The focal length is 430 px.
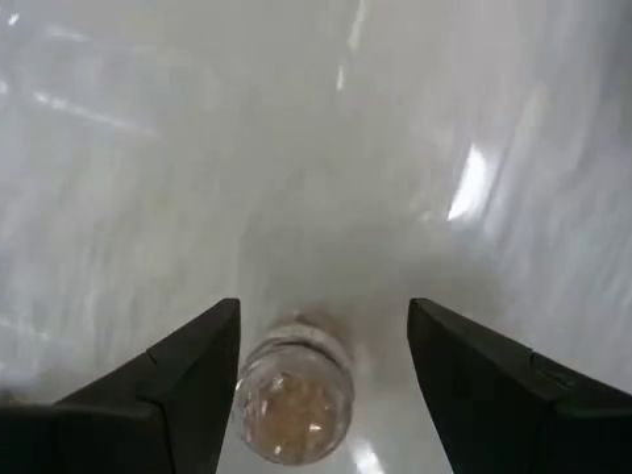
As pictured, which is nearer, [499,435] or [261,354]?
[499,435]

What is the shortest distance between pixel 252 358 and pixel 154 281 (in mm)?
74

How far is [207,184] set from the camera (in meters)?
0.184

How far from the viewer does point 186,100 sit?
0.181 m

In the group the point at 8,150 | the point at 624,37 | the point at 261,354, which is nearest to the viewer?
the point at 261,354

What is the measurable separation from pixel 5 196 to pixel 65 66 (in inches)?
2.65

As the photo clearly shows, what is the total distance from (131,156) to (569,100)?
181 mm

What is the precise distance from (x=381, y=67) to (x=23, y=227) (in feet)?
0.582

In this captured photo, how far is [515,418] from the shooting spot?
67mm

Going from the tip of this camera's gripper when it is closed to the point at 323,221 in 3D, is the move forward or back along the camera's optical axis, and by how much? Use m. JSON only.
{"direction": "forward", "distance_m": 0.072}

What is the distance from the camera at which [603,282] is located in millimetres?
176

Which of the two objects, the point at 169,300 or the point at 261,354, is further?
the point at 169,300

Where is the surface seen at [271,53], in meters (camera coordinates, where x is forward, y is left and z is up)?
(0.177, 0.019, 0.076)

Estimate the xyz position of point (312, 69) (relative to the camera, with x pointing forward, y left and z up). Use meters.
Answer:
(0.177, 0.002, 0.069)

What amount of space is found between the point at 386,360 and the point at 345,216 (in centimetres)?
6.4

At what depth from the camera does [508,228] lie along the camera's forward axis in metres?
0.177

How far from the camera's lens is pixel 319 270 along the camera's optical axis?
18.4cm

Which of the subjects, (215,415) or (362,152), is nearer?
(215,415)

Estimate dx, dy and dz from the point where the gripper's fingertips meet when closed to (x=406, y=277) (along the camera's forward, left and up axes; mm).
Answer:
(72, -35, 3)

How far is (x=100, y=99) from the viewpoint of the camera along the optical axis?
7.24 inches

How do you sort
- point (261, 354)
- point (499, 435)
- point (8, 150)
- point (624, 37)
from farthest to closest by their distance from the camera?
point (8, 150) → point (624, 37) → point (261, 354) → point (499, 435)

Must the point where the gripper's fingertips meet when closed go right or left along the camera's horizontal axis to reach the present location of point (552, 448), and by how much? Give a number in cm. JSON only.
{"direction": "right", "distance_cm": 2.9}

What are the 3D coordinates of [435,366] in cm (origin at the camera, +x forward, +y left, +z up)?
(9.3, -2.5, -2.8)

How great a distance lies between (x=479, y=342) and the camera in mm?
81

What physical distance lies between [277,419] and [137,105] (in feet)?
0.467

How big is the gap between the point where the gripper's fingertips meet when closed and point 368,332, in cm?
8.0

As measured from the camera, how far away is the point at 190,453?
68 millimetres
